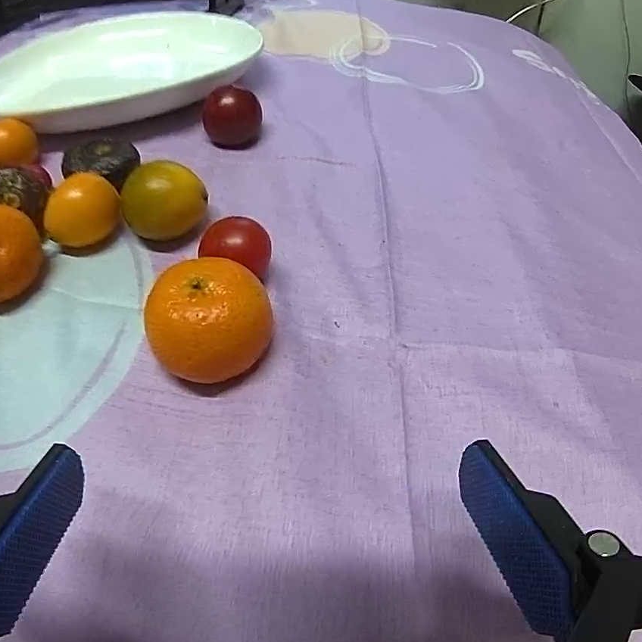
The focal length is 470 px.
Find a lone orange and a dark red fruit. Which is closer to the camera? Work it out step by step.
Lone orange: at (209, 319), depth ~ 14.7 cm
Dark red fruit: at (232, 117), depth ~ 26.3 cm
Comparison: 14.7 < 26.3
Answer: lone orange
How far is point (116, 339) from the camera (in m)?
0.18
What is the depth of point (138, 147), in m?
0.28
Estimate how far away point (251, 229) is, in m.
0.18
